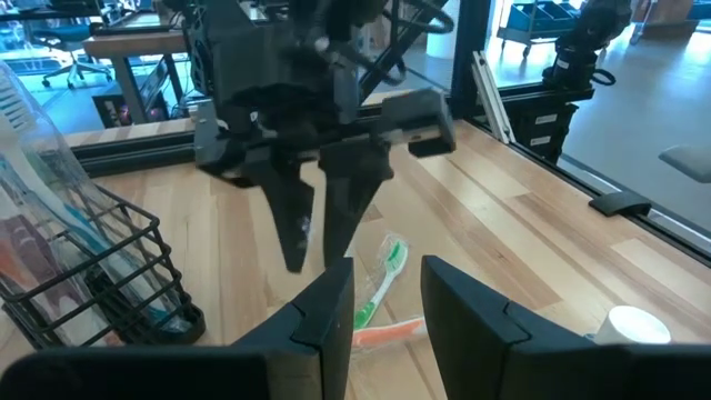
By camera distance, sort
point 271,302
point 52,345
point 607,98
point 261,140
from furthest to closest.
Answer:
point 607,98 > point 271,302 > point 261,140 > point 52,345

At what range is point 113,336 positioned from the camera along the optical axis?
213 millimetres

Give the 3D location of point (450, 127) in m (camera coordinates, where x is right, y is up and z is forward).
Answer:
(0.056, 0.046, 0.217)

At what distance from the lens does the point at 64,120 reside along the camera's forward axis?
9.837ft

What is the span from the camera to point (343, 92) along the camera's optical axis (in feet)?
0.771

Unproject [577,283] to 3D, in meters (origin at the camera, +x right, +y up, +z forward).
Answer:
(0.180, -0.066, 0.293)

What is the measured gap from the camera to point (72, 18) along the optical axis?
3304 millimetres

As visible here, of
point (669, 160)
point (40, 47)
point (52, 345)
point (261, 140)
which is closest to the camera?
point (52, 345)

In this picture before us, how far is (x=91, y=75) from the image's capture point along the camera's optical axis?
3.600 metres

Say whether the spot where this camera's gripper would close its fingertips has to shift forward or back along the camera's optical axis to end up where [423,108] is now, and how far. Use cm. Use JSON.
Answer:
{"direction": "forward", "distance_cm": 9.0}

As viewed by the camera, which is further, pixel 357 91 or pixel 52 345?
pixel 357 91

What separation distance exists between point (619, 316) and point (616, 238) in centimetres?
22.4

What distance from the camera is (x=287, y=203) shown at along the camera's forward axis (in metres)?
0.238

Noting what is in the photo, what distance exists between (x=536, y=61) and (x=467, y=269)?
4002mm

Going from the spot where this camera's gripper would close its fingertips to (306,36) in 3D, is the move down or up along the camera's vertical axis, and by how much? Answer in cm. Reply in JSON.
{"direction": "up", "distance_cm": 11.0}

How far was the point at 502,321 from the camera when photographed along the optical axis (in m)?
0.066

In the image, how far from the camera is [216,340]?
0.257 metres

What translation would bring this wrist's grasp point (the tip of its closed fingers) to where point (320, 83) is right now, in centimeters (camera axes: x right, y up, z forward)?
(-3.2, 9.0, 10.4)

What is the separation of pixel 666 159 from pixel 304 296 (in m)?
0.783

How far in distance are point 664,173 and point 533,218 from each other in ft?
7.534

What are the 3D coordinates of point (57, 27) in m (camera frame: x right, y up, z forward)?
(-2.805, 1.646, 3.322)

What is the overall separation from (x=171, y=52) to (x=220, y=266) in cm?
156.4

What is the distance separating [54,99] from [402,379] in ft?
14.868

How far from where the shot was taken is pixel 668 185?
1929 mm

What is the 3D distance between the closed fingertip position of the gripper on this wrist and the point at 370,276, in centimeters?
20.1

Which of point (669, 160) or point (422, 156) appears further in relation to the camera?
point (669, 160)

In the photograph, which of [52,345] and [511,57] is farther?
[511,57]
